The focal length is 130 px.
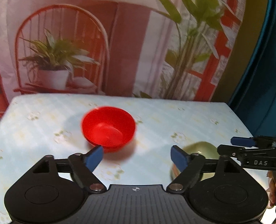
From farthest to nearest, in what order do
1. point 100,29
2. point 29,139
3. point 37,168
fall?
point 100,29 > point 29,139 > point 37,168

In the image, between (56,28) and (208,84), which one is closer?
(56,28)

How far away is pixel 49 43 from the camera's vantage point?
366 mm

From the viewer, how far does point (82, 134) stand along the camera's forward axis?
31.8 centimetres

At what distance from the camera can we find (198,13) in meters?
0.36

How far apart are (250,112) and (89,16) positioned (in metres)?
0.80

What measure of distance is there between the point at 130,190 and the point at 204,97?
2.162ft

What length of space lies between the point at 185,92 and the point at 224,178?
56.8 cm

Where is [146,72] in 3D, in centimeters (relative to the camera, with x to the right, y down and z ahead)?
(3.3, -15.5, 51.6)

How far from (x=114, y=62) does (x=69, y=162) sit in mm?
449

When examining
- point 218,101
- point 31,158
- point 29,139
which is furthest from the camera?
point 218,101

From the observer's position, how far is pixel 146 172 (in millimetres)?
276

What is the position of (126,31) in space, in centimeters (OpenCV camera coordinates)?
(-3.8, -27.2, 39.8)

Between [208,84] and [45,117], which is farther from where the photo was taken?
[208,84]

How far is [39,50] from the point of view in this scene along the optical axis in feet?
1.21

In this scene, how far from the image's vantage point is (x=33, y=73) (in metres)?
0.42

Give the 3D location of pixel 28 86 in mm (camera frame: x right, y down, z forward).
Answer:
(-497, -119, 456)

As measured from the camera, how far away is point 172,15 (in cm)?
36.9

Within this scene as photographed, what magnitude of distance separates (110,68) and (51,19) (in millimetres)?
307

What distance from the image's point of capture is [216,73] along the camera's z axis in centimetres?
53.8

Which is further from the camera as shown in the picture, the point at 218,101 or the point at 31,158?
the point at 218,101

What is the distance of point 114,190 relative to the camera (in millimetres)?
57

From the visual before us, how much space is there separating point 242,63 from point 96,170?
2.807ft
